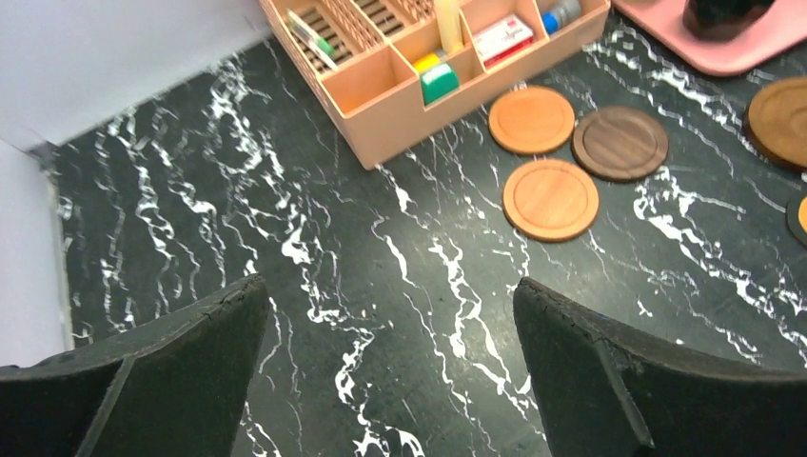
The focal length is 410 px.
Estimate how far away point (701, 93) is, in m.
0.426
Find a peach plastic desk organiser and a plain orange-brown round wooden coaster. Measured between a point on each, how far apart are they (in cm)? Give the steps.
Peach plastic desk organiser: pixel (377, 76), depth ≈ 43.9 cm
Plain orange-brown round wooden coaster: pixel (550, 197), depth ≈ 40.0 cm
Offset in the image plane ≈ 21.6 cm
Depth offset = 43.9 - 40.0 = 3.9 cm
Distance = √(offset in the image plane² + depth offset²) = √(21.6² + 3.9²) = 21.9 cm
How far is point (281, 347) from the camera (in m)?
0.390
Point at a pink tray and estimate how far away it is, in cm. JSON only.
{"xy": [721, 59], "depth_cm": 43.6}
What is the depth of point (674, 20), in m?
0.470
